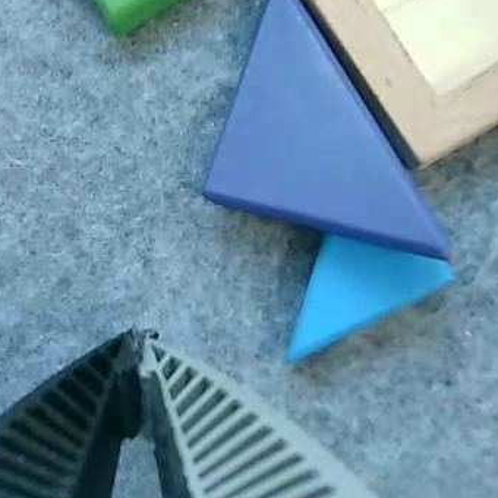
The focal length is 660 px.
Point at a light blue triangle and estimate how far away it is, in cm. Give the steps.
Location: (362, 280)
Opposite edges: (330, 235), (373, 321)
Size in the image = √((373 − 330)² + (321 − 235)²) = 96 px
Actual size ≈ 1.8 cm
Depth = focal length × actual size / size in the image = 660 × 1.8 / 96 = 12.4 cm
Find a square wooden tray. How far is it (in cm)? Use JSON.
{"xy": [460, 31], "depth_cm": 12.9}
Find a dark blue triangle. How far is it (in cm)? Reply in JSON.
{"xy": [303, 155], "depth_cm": 12.1}
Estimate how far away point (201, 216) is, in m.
0.137
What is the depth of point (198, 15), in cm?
14.1
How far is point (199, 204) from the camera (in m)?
0.137
